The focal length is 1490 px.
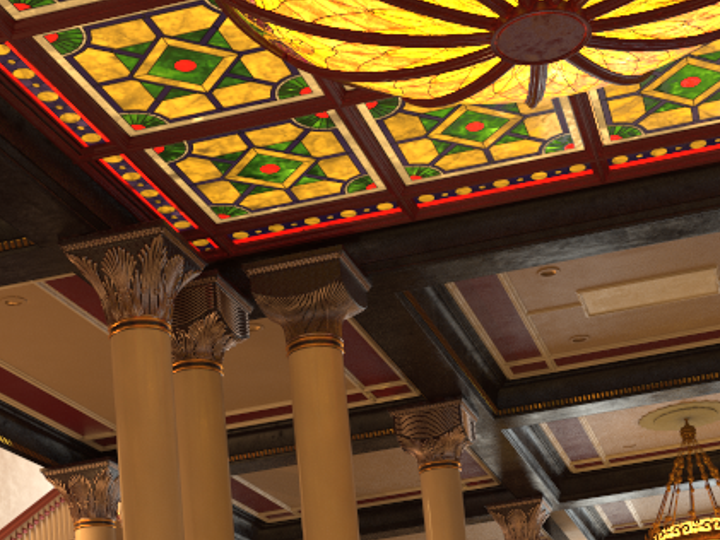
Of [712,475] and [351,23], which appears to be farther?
[712,475]

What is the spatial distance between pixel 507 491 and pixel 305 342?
788 centimetres

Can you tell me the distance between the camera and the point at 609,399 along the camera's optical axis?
13.3m

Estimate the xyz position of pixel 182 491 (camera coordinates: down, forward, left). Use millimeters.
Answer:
(1402, 9574, 1128)

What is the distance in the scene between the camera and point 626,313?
39.8ft

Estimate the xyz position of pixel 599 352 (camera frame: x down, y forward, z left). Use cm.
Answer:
(70, 1298, -207)

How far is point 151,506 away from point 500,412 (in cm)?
539

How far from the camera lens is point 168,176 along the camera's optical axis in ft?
30.4

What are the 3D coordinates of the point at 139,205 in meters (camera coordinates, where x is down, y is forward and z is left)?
(-0.36, 9.55, 1.34)

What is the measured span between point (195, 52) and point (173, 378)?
256cm

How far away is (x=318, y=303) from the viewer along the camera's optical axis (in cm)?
970

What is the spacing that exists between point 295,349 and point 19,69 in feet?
8.29

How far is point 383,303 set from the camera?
1063cm

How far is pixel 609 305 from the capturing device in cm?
1191

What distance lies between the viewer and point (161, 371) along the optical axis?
9052 mm

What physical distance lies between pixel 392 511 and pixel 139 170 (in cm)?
899

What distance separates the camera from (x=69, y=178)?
8917 millimetres

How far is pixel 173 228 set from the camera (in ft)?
32.6

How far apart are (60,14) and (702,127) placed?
12.5 ft

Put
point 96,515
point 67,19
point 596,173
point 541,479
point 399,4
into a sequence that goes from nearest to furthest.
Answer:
point 399,4, point 67,19, point 596,173, point 96,515, point 541,479

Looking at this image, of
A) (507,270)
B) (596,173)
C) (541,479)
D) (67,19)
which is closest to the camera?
(67,19)

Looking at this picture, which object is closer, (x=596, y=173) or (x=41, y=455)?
(x=596, y=173)

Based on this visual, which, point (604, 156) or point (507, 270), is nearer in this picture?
point (604, 156)
